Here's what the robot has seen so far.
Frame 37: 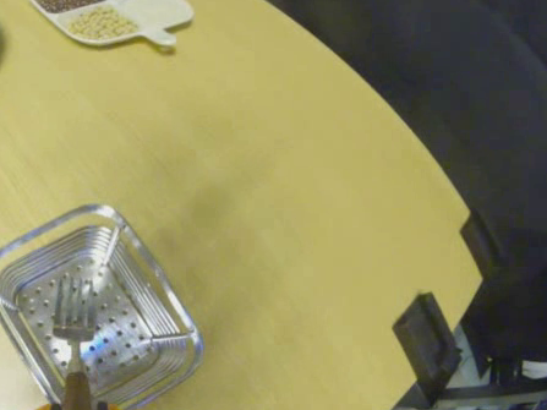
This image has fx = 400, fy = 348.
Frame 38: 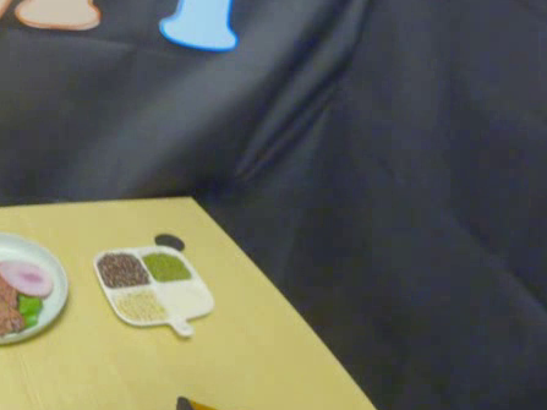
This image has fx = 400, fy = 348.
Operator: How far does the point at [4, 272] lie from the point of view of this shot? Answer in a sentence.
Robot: Along the camera's viewing axis, the point at [4, 272] is 41.7 centimeters out.
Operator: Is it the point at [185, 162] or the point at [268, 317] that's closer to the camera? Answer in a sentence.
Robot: Comparing the point at [185, 162] with the point at [268, 317], the nearer to the camera is the point at [268, 317].
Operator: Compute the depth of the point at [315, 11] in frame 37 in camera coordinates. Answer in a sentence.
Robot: The camera is separated from the point at [315, 11] in frame 37 by 63.1 centimeters.
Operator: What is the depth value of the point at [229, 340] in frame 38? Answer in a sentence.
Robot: Measured from the camera, the point at [229, 340] in frame 38 is 53.2 centimeters away.
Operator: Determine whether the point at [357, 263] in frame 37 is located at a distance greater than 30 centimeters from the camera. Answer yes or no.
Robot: yes
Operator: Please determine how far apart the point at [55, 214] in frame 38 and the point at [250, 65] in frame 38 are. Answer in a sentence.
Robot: The distance from the point at [55, 214] in frame 38 to the point at [250, 65] in frame 38 is 53.6 centimeters.
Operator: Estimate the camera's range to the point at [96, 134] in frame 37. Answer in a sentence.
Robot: The point at [96, 134] in frame 37 has a depth from the camera of 30.5 centimeters.
